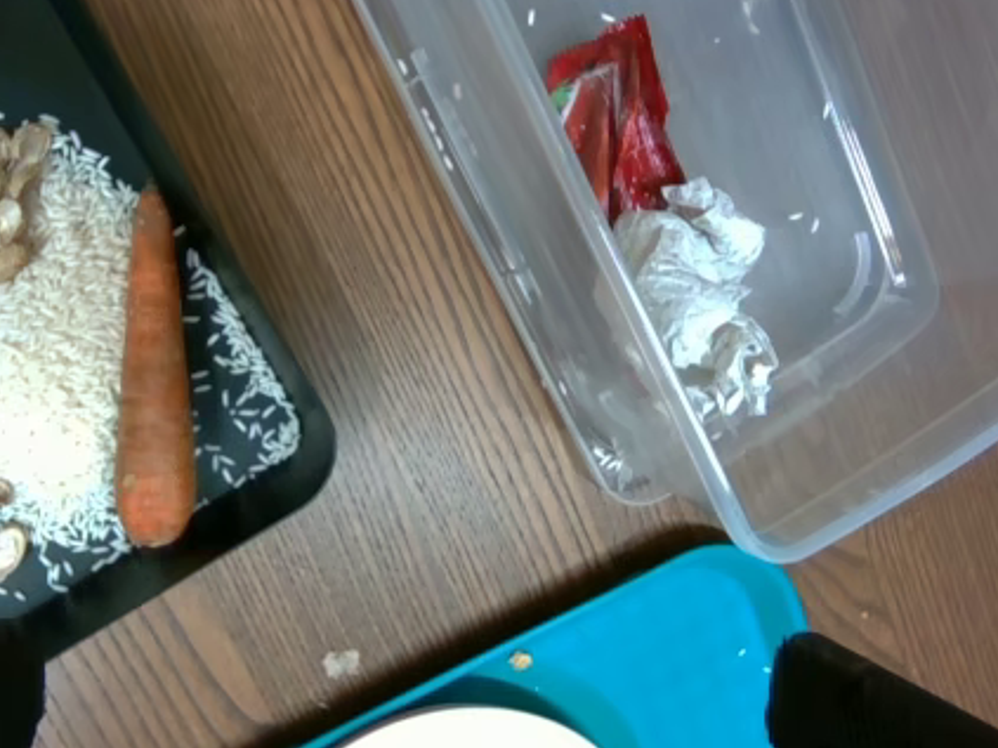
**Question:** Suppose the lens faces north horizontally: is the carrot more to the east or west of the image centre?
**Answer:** west

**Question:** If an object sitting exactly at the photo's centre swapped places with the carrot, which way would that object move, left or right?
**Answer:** left

